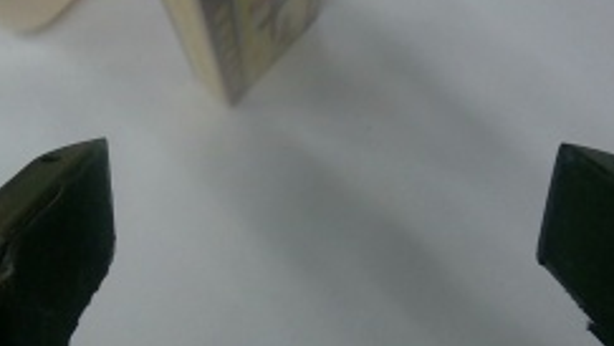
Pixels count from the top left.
Prompt: Which is farther from the spot the photo was taken from, point <16, 195> or point <72, 127>? Reply in plain English.
Response: Probably point <72, 127>.

Prompt: I'd like to know the distance between point <72, 127> and point <162, 39>. Reply in plain English.
Response: ~6 centimetres

Prompt: Which has the lower depth value, point <562, 248> or point <501, 233>? Reply in plain English.
Response: Point <562, 248> sits closer.

